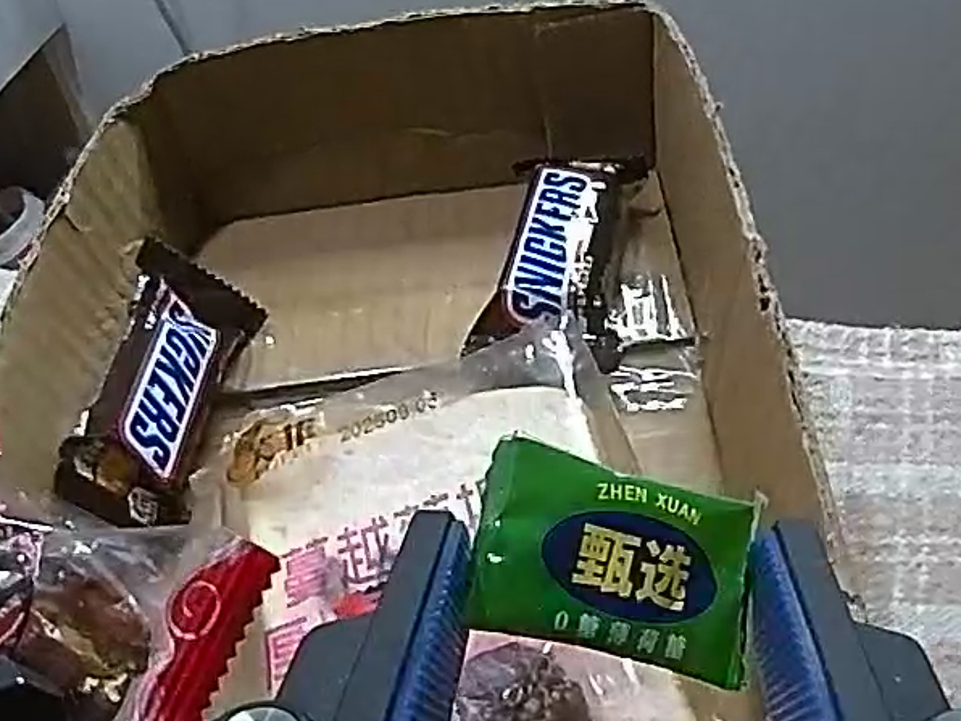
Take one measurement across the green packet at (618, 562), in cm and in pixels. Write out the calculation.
Physical size ~ 2.1 cm
Edge pixels: (598, 645), (639, 478)
Size in the image = sqrt((639 - 598)**2 + (645 - 478)**2) = 172 px
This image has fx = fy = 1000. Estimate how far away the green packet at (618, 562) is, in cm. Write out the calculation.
Depth = focal length * physical size / size in the image = 1000 * 2.1 / 172 = 12.2 cm
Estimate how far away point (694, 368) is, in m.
0.248
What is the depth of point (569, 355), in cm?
20.7
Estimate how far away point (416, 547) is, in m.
0.107
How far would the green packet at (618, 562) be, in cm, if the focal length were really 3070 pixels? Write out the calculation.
Depth = focal length * physical size / size in the image = 3070 * 2.1 / 172 = 37.5 cm
